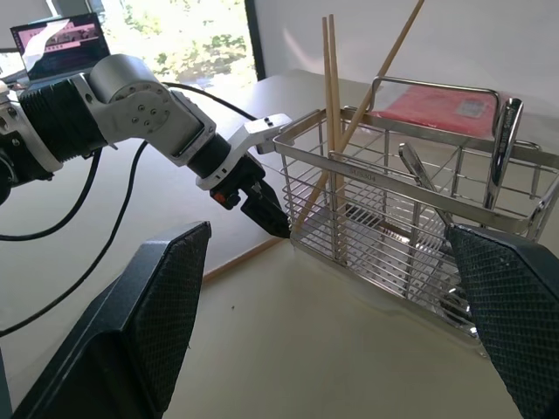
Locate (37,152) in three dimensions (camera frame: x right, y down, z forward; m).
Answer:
(-0.185, -0.045, 0.267)

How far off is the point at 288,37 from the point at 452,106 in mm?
649

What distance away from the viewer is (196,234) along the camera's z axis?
0.296 ft

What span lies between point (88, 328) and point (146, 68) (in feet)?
0.933

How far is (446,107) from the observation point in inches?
22.47

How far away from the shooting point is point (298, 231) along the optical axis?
399 mm

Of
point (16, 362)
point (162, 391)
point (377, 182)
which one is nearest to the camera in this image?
point (162, 391)

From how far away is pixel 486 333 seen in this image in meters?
0.081

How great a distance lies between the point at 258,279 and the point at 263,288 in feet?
0.045

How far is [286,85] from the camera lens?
85.1 centimetres

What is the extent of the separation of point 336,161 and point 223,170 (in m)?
0.136

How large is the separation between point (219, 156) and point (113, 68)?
12.0cm

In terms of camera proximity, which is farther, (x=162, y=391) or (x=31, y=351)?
(x=31, y=351)

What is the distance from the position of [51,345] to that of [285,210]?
29.3 centimetres

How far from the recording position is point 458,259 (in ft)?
0.312

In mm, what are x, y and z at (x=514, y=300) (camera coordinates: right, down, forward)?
(50, 19, 71)

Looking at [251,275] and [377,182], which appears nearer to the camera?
[377,182]

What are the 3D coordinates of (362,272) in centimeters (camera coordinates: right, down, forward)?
(8.9, 6.3, 34.8)

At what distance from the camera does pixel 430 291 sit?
0.305 metres

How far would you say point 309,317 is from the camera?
31.8 cm

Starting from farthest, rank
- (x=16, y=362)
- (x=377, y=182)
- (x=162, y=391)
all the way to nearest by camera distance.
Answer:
(x=16, y=362), (x=377, y=182), (x=162, y=391)

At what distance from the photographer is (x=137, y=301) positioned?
0.202ft

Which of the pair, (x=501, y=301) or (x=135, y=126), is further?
(x=135, y=126)
